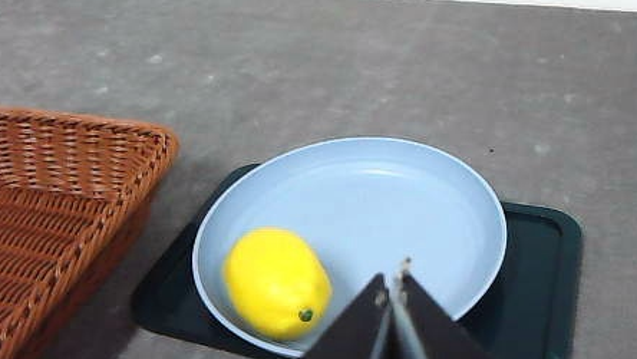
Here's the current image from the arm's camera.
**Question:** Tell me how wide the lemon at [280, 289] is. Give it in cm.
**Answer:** 6.6

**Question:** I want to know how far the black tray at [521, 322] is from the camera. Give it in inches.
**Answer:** 15.0

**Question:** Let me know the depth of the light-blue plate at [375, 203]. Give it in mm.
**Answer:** 460

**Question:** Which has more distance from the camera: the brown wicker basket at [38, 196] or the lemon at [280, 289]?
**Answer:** brown wicker basket

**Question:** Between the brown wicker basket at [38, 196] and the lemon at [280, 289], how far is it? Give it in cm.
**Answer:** 25.4

